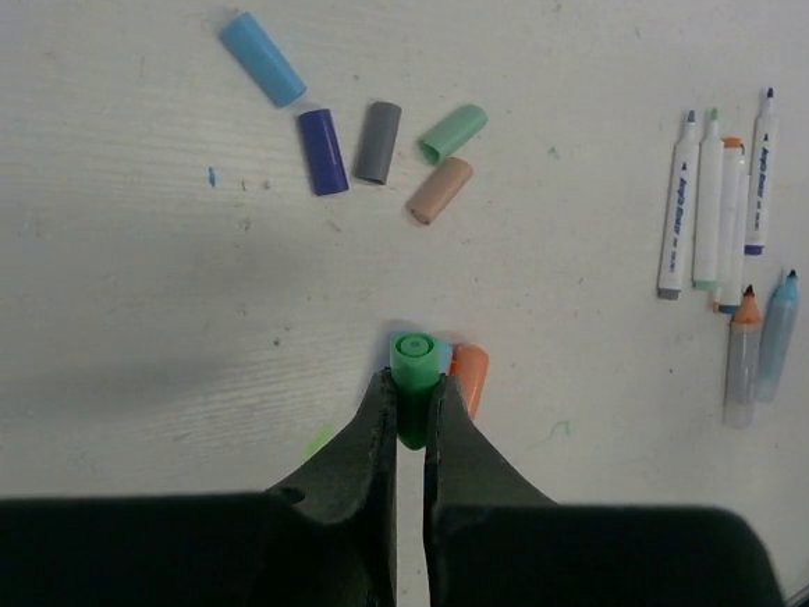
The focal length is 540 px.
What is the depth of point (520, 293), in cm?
26.9
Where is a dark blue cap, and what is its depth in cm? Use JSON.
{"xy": [316, 125], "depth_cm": 19.5}
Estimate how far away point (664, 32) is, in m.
0.302
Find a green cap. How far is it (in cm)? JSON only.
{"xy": [456, 130], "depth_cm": 22.5}
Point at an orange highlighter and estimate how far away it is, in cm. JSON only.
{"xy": [468, 359], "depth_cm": 23.4}
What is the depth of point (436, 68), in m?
0.226
